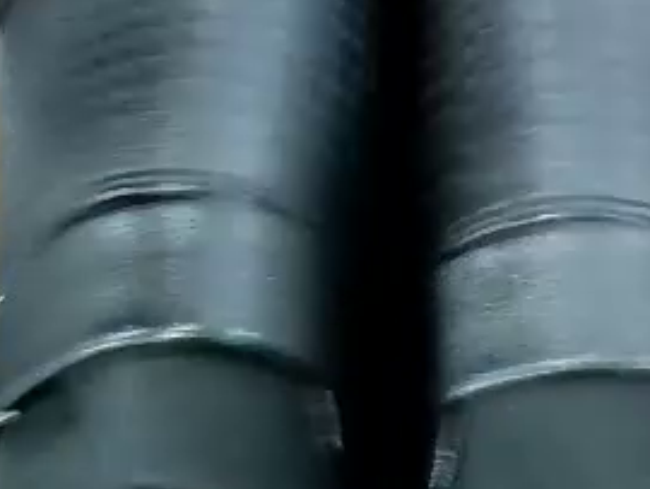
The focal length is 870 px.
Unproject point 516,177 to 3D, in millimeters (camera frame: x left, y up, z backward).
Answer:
(-24, 9, -109)

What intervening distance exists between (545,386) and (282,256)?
0.119 feet

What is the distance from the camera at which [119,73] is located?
0.393ft

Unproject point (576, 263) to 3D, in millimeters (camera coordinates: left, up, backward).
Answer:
(-30, -2, -100)

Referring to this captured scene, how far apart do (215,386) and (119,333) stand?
0.01 meters

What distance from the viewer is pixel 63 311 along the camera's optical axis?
10.7 centimetres

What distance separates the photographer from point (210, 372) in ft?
0.33

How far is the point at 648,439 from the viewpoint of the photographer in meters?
0.09

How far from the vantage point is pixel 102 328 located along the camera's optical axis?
4.09 inches

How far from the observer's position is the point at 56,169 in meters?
0.12

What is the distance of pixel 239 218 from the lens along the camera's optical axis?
110 millimetres

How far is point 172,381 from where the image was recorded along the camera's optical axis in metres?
0.10

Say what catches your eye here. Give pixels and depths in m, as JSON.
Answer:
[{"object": "shoes", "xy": [196, 263], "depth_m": 0.106}]
